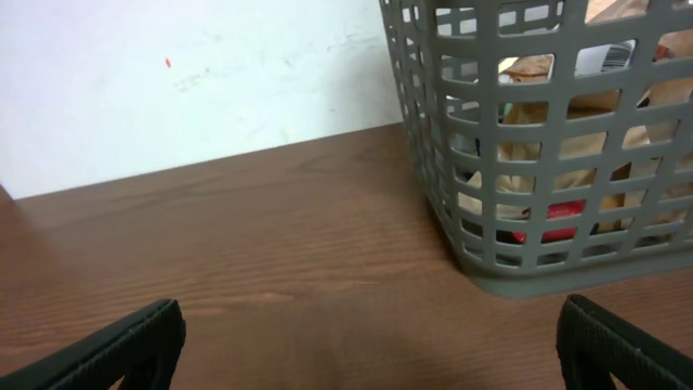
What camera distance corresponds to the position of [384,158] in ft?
1.671

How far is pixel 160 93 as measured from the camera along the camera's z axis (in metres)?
0.543

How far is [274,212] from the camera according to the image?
439 millimetres

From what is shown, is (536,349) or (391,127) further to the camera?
(391,127)

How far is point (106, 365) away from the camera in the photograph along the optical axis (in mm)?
68

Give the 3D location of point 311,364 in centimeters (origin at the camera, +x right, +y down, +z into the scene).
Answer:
(-2.8, 12.5, 25.9)

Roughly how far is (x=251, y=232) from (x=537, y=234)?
0.987 feet

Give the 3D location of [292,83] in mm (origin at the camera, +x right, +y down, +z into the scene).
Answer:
(-89, -178, 560)

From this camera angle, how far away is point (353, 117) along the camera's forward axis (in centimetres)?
60.0

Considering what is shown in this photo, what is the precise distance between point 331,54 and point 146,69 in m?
0.279

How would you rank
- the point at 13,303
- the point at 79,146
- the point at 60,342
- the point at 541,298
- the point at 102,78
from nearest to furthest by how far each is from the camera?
the point at 541,298 < the point at 60,342 < the point at 13,303 < the point at 102,78 < the point at 79,146

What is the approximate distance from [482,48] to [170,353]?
16.7 cm

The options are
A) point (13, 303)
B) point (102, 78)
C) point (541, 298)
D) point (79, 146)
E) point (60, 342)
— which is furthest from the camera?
point (79, 146)

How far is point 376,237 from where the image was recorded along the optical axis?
36.7cm

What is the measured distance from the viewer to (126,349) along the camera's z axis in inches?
2.89

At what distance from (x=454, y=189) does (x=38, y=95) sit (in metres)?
0.629

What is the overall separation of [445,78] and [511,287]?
0.566ft

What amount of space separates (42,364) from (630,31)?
0.705ft

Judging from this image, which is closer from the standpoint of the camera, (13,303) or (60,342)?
(60,342)

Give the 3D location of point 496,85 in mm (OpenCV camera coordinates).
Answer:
(70, -53, 166)

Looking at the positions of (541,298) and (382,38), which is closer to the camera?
(541,298)

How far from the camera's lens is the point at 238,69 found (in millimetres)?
538

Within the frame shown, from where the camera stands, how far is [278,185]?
49.3 centimetres
